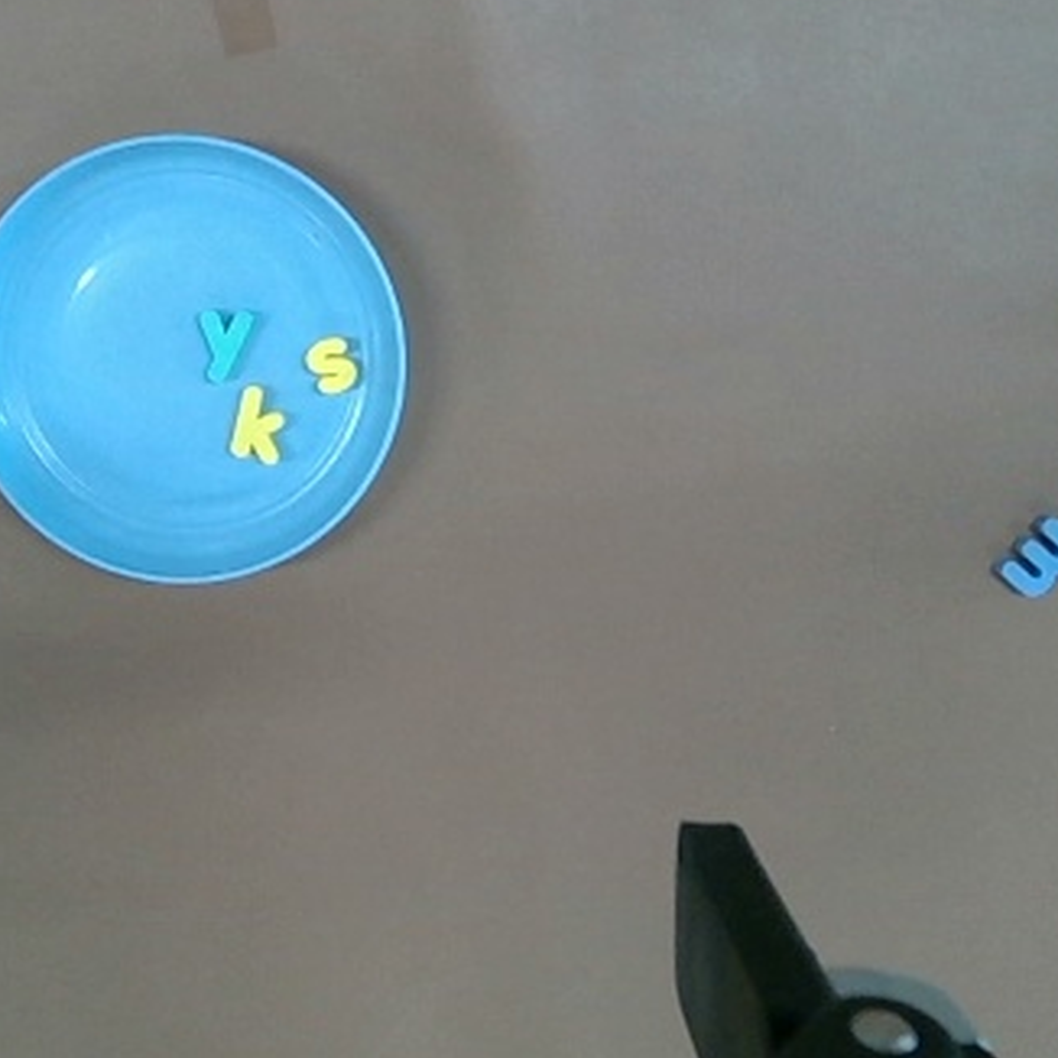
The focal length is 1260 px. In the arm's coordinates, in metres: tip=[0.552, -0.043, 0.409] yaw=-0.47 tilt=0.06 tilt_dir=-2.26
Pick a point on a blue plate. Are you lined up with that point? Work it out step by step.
Blue plate: at (102, 413)
Spot straight below the gripper: (379, 383)
Gap right in the image: about -0.127 m
Gap up in the image: about -0.013 m
Image right, in the arm's axes = (cos(yaw), sin(yaw)) = (cos(-0.47), sin(-0.47)) = (0.892, -0.453)
Image up, in the arm's axes = (-sin(yaw), cos(yaw)) = (0.453, 0.892)
Move = gap right * image right + gap up * image up = -0.127 * (0.892, -0.453) + (-0.013) * (0.453, 0.892) = (-0.119, 0.046) m
Goal = tip + move = (0.552, -0.043) + (-0.119, 0.046) = (0.433, 0.003) m
Distance to move = sqrt((-0.119)^2 + 0.046^2) = 0.128 m
Lined up (within 0.02 m)? 0.128 >= 0.02, so no
